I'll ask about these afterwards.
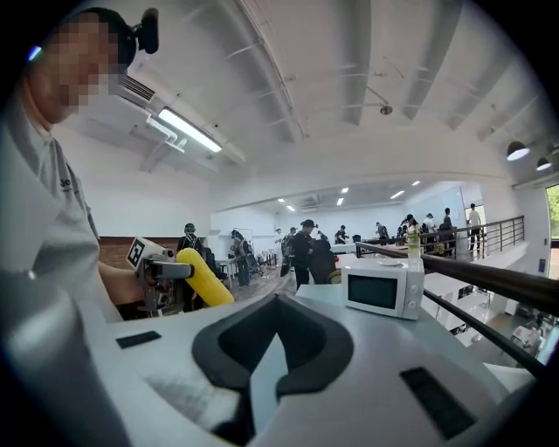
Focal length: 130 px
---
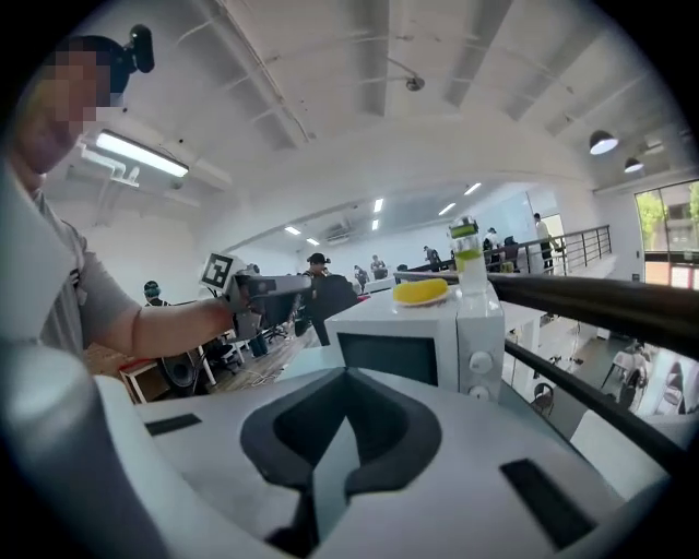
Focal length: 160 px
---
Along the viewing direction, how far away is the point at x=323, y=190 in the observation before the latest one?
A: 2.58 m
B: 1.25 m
A: 2.58 m
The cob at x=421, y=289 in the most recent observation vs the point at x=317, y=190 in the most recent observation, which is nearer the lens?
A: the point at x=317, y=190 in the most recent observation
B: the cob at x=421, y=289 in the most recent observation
B: the cob at x=421, y=289 in the most recent observation
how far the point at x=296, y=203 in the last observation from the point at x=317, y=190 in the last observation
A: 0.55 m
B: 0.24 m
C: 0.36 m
C: 0.36 m
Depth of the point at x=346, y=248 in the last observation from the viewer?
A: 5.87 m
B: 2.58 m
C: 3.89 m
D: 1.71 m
A: 5.87 m
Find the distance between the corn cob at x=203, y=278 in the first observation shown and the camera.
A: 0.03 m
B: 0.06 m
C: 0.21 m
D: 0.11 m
C: 0.21 m
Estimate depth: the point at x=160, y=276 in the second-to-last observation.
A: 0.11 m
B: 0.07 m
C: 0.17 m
C: 0.17 m
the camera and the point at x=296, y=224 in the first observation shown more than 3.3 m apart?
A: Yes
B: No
A: Yes
